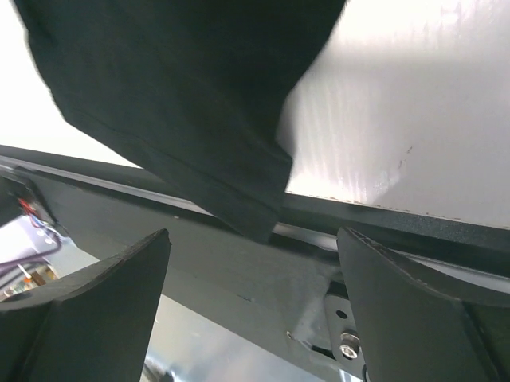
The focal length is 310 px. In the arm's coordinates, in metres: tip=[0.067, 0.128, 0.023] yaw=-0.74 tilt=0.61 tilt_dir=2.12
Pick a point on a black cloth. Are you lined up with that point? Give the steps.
Black cloth: at (179, 83)
Spot straight below the gripper: (271, 211)
Error right in the picture ~ -0.050 m
Error up in the picture ~ 0.056 m
Picture right, in the arm's axes = (cos(yaw), sin(yaw)) = (cos(-0.74), sin(-0.74)) = (0.738, -0.674)
Picture up, in the arm's axes = (-sin(yaw), cos(yaw)) = (0.674, 0.738)
Move = error right * picture right + error up * picture up = -0.050 * (0.738, -0.674) + 0.056 * (0.674, 0.738) = (0.001, 0.075) m
Goal = tip + move = (0.067, 0.128) + (0.001, 0.075) = (0.068, 0.203) m
Distance to move = sqrt(0.001**2 + 0.075**2) = 0.075 m
Lined up (within 0.02 m)? 0.075 >= 0.02, so no
